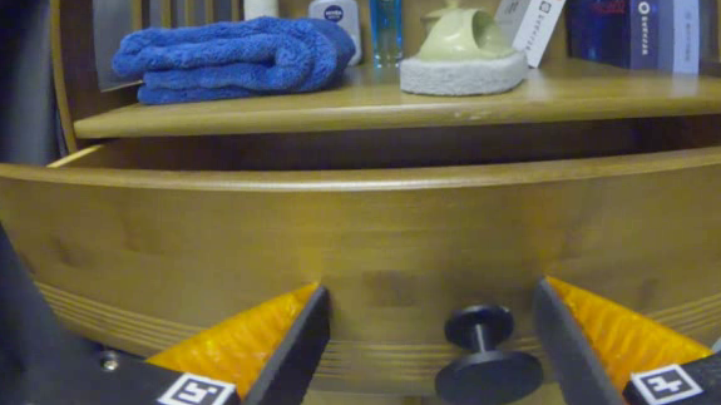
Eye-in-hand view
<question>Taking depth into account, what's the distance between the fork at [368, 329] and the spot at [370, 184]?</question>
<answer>The camera can't see the fork from here.</answer>
<question>Locate a wooden drawer with one point.</question>
<answer>[421, 238]</answer>
